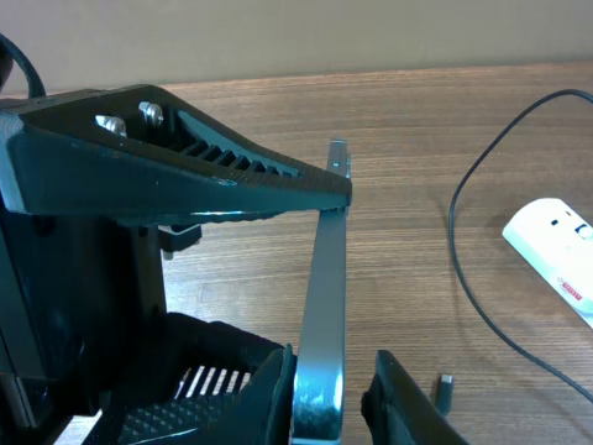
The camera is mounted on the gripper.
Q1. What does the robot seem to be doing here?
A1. It seems to be holding or handling a long, narrow grey bar with its black gripper.

Q2. Give an estimate of the distance between the point at <326, 284> and pixel <441, 251>.
A2. 32.3 centimetres

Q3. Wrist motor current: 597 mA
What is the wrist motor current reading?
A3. The wrist motor current reads 597 mA.

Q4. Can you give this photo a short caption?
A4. Black robot gripper parts and a long grey bar above a wood-grain surface, with a cable and a white power strip to the right.

Q5. So which is further, pixel <341, 104> or the point at <326, 284>?
A5. pixel <341, 104>

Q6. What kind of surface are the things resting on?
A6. They are on a brown surface with a wood-grain look, with a plain pale wall behind it.

